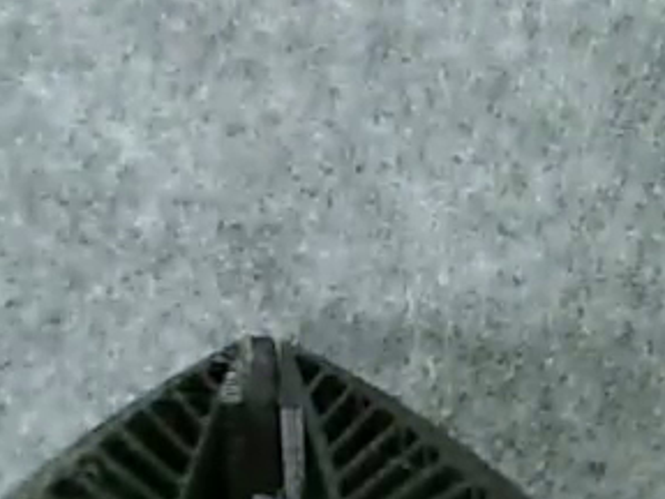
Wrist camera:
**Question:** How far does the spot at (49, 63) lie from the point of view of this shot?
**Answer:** About 13.3 centimetres from the camera.

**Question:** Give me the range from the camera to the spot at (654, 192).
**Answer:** Looks like 13.7 centimetres.

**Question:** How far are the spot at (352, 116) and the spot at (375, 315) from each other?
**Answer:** It comes to 2.6 centimetres.

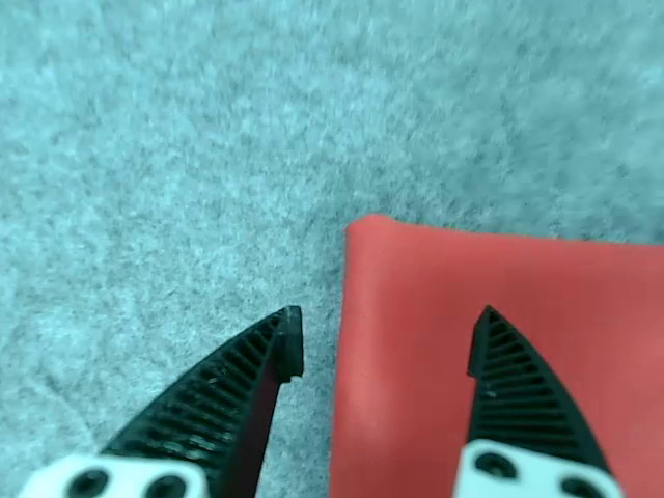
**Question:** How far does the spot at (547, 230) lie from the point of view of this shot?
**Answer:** About 14.2 centimetres from the camera.

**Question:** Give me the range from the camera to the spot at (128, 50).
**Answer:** Looks like 12.6 centimetres.

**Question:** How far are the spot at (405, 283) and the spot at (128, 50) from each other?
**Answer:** It comes to 9.9 centimetres.

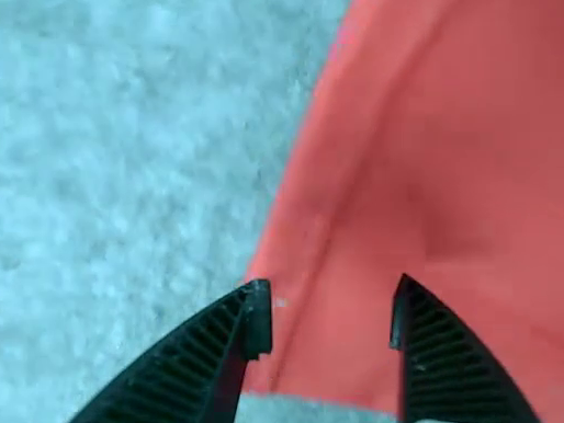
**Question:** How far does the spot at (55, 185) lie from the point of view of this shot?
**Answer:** About 13.3 centimetres from the camera.

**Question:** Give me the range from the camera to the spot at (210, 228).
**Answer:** Looks like 14.0 centimetres.

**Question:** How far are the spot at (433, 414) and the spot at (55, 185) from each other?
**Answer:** It comes to 10.7 centimetres.

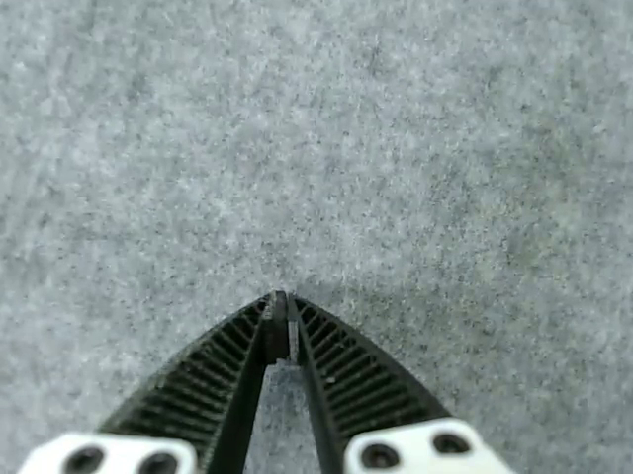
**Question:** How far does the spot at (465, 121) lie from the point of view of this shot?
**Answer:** About 13.9 centimetres from the camera.

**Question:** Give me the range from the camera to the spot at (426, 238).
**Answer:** Looks like 13.6 centimetres.

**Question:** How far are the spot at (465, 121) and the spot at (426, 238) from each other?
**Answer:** It comes to 3.8 centimetres.

